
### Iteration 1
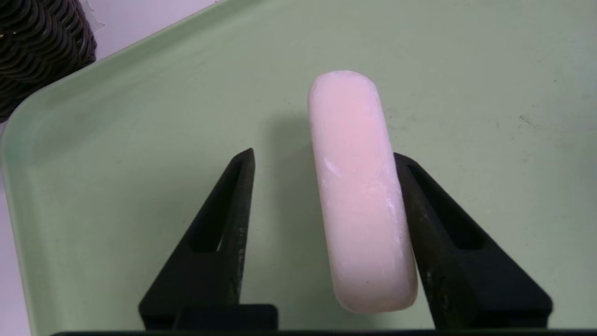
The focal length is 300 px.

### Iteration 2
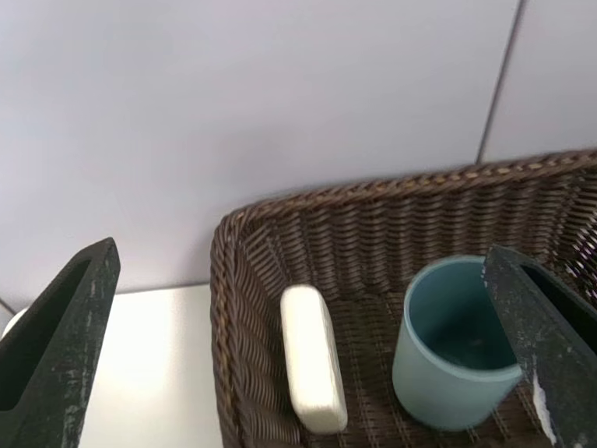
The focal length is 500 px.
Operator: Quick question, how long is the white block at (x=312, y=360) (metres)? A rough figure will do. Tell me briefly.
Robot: 0.10m or so.
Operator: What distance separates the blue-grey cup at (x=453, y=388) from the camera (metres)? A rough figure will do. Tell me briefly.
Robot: The depth is 0.26m.
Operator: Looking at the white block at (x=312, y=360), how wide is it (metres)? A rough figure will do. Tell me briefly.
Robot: roughly 0.03m
